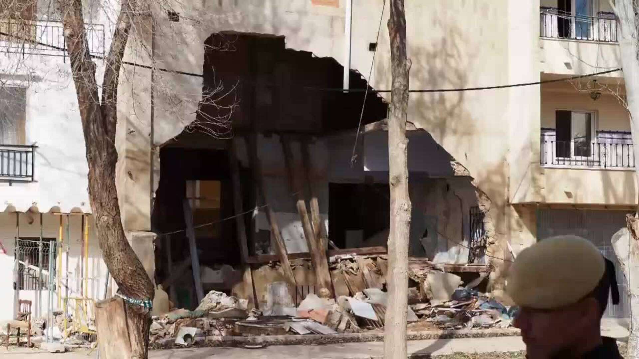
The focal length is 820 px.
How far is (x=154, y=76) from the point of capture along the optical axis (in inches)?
612

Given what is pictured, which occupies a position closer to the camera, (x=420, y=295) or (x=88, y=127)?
(x=88, y=127)

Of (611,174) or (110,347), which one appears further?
(611,174)

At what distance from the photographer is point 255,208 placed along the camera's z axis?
72.0ft

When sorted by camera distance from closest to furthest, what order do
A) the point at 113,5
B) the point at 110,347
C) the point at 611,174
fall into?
the point at 110,347 → the point at 113,5 → the point at 611,174

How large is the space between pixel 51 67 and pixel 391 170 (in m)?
8.29

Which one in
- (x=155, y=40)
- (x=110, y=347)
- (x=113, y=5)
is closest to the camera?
(x=110, y=347)

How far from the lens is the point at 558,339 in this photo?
1.87 m

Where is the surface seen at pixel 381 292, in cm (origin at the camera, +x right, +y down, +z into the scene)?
(149, 271, 1956)

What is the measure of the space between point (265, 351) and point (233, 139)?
9.00m

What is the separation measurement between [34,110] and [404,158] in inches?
340

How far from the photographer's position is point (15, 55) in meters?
13.5

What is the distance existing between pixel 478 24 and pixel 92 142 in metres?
13.6

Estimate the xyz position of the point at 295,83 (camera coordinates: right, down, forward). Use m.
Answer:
(-0.68, -2.72, 23.22)

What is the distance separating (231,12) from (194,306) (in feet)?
24.7

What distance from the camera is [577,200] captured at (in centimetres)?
2039

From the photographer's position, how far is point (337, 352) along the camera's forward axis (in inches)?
579

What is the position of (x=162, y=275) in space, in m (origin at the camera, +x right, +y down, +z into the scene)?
(-4.01, 2.44, 20.86)

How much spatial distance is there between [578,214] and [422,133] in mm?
4622

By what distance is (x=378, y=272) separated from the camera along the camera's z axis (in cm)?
2111

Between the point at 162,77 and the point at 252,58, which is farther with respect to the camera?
the point at 252,58

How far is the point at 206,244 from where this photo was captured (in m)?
23.2

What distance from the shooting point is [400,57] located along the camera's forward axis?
11914 millimetres
